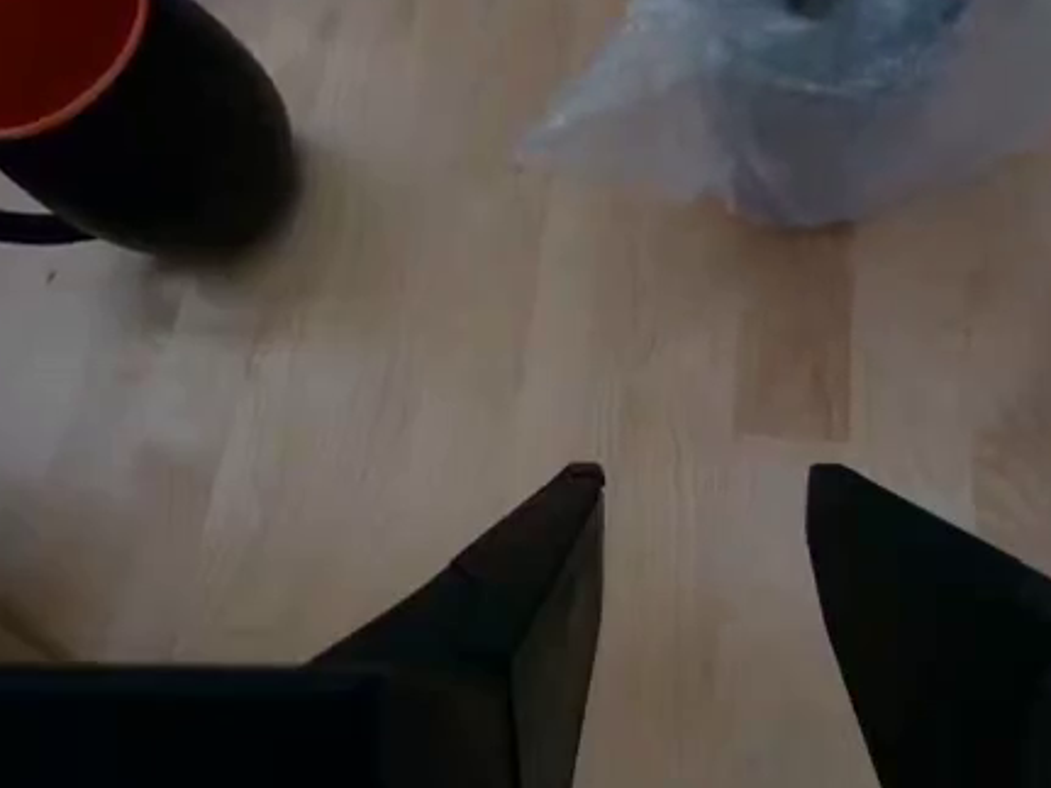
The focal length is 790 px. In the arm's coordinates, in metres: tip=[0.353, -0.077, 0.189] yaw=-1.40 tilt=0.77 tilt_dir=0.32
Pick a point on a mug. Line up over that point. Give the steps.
Mug: pixel (96, 106)
Where the gripper would land: (735, 627)
Error right in the picture ≈ -0.210 m
Error up in the picture ≈ 0.166 m
Picture right, in the arm's axes = (cos(yaw), sin(yaw)) = (cos(-1.40), sin(-1.40)) = (0.170, -0.985)
Picture up, in the arm's axes = (-sin(yaw), cos(yaw)) = (0.985, 0.170)
Move = error right × picture right + error up × picture up = -0.210 × (0.170, -0.985) + 0.166 × (0.985, 0.170) = (0.128, 0.235) m
Target = tip + move = (0.353, -0.077) + (0.128, 0.235) = (0.481, 0.158) m
Length of the move = √(0.128² + 0.235²) = 0.268 m
Lined up before moving (within 0.02 m)? 0.268 ≥ 0.02, so no
